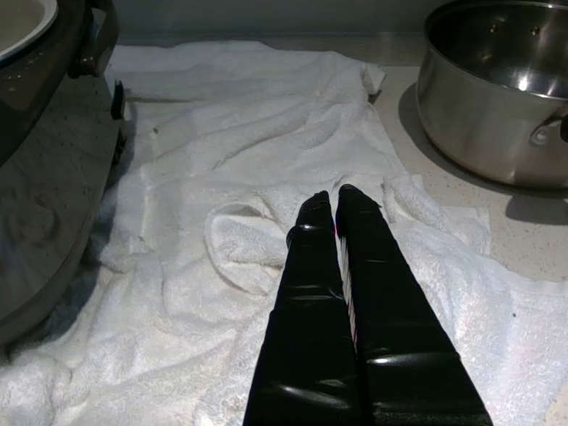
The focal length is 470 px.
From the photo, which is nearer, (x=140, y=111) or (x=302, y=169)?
(x=302, y=169)

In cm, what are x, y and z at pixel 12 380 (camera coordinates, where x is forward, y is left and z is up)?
(30.4, 17.5, -10.9)

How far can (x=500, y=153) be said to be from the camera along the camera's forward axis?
0.430m

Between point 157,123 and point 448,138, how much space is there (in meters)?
0.317

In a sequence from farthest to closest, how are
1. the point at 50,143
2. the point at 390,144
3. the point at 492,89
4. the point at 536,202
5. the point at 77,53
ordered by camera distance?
the point at 390,144 > the point at 536,202 > the point at 492,89 > the point at 77,53 > the point at 50,143

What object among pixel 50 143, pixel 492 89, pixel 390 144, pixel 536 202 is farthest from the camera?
pixel 390 144

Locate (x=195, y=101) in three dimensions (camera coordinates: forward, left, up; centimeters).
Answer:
(56.7, 10.6, 13.3)

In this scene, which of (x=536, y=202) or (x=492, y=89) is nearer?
(x=492, y=89)

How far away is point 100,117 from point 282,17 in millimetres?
349

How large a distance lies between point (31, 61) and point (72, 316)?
184mm

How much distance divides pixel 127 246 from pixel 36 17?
20.0cm

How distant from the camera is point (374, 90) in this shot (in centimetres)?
57.8

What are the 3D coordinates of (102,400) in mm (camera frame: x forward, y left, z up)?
(300, 116, -120)

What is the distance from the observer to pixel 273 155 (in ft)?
1.615

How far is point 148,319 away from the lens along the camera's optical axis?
0.342m

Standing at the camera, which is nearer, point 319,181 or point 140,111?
point 319,181

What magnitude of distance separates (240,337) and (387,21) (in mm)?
515

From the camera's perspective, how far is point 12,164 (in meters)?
0.260

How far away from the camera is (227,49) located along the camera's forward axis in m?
0.635

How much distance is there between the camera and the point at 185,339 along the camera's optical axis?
33.1cm

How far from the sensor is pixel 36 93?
0.293 metres

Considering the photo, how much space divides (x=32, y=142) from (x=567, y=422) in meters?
0.378

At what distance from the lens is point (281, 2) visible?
636 mm
